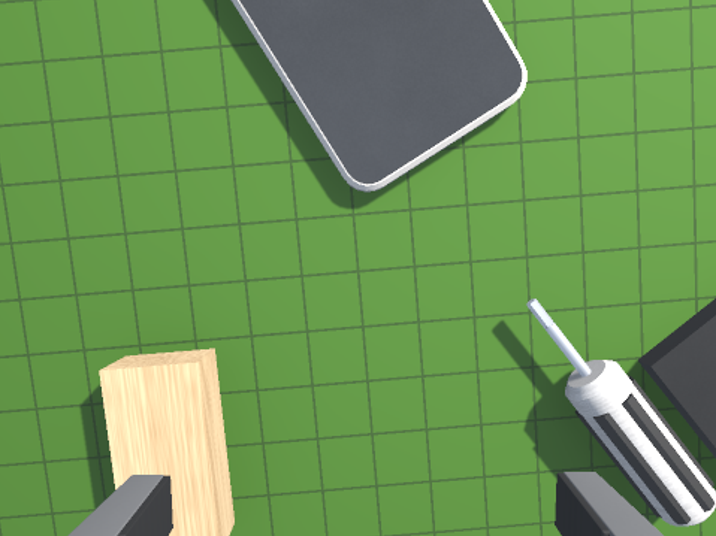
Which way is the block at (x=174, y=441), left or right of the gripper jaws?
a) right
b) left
b) left

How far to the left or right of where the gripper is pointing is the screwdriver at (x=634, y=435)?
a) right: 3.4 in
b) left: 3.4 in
a) right: 3.4 in

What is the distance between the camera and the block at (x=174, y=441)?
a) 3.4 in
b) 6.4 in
b) 6.4 in

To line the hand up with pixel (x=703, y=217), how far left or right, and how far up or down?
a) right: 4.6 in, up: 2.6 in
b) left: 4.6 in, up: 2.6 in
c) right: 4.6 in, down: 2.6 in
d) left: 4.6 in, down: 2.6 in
a) right: 4.6 in, up: 2.6 in

